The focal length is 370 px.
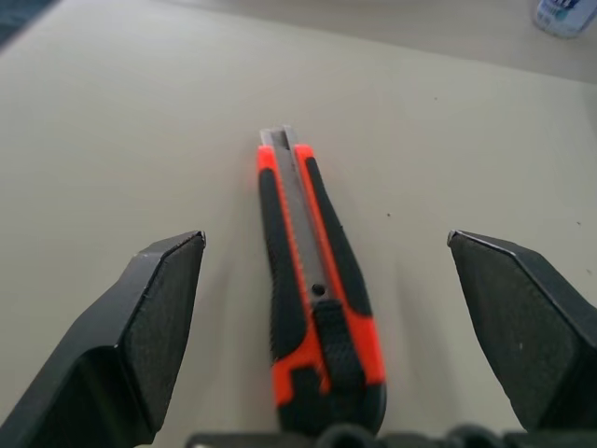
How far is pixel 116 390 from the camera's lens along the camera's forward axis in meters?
0.061

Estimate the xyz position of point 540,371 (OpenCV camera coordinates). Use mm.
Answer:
(44, 27, 66)

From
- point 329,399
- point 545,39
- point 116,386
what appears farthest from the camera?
point 545,39

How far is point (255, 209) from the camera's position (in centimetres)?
16.4

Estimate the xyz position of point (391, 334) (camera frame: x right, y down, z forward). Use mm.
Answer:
(34, 41, 137)

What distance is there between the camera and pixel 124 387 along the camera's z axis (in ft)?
0.201

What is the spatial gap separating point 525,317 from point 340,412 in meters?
0.063

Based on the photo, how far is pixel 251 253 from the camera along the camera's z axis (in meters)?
0.149

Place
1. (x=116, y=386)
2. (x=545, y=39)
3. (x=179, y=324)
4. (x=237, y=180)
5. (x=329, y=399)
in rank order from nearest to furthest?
(x=116, y=386), (x=179, y=324), (x=329, y=399), (x=237, y=180), (x=545, y=39)

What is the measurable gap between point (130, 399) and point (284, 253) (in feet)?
0.273

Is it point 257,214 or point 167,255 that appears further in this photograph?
point 257,214

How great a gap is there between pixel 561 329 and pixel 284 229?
101 mm

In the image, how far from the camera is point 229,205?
0.163 m

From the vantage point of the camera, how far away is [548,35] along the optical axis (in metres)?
0.337

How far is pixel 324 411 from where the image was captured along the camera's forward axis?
0.108 metres

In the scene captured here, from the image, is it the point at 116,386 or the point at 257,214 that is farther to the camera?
the point at 257,214

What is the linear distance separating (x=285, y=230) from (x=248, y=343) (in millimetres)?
46

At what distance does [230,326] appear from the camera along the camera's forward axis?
0.127 meters

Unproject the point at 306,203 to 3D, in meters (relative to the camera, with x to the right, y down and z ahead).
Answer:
(0.003, -0.008, 0.157)

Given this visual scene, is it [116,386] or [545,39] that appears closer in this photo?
[116,386]

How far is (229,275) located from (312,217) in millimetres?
41

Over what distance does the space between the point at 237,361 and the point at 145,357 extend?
5.9cm

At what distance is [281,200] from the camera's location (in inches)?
6.18
